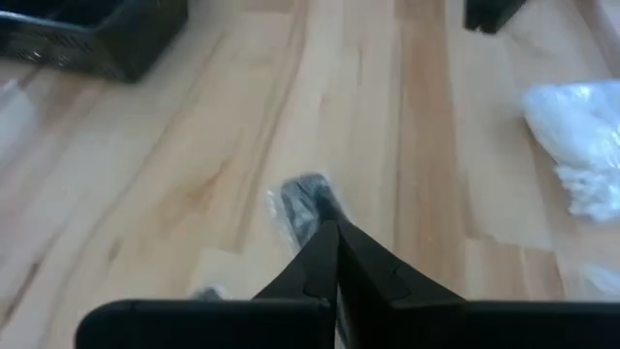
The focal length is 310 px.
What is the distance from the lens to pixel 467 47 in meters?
0.242

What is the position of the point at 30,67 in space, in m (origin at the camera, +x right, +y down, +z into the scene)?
(-0.222, -0.087, 0.245)

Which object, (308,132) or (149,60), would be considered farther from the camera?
(149,60)

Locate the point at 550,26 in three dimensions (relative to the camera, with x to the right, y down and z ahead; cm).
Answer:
(19.4, -12.3, 25.3)

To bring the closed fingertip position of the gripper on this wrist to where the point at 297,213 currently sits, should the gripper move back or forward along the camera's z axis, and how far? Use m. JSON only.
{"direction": "forward", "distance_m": 0.061}

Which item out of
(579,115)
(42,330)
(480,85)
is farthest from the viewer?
(480,85)

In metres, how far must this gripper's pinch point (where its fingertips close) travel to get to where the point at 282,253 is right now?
0.059

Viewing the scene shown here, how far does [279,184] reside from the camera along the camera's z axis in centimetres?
18.1

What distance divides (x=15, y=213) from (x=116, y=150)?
2.41 inches

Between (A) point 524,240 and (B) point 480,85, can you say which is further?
(B) point 480,85

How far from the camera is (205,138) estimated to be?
0.201 m

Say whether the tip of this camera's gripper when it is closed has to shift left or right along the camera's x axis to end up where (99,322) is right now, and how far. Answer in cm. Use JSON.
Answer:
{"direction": "left", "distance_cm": 3.3}

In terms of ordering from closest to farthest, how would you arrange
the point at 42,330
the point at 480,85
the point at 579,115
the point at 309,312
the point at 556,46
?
the point at 309,312 < the point at 42,330 < the point at 579,115 < the point at 480,85 < the point at 556,46

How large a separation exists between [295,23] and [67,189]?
0.207 meters

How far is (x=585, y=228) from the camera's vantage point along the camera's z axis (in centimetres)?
16.1

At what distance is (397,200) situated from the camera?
17.3cm

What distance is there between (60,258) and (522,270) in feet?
0.762

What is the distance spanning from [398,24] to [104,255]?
0.265 meters

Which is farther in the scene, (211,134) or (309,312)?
(211,134)

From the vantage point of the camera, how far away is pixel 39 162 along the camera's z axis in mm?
194

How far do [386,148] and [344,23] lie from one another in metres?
0.134

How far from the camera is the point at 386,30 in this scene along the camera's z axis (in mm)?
256

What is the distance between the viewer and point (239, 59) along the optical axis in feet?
0.794

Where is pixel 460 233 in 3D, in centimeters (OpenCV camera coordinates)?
(7.7, 2.9, 16.1)

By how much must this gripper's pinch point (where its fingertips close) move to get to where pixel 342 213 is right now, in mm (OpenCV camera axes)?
(6, 0, 60)

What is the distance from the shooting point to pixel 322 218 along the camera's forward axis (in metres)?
0.168

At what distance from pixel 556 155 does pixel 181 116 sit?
0.233m
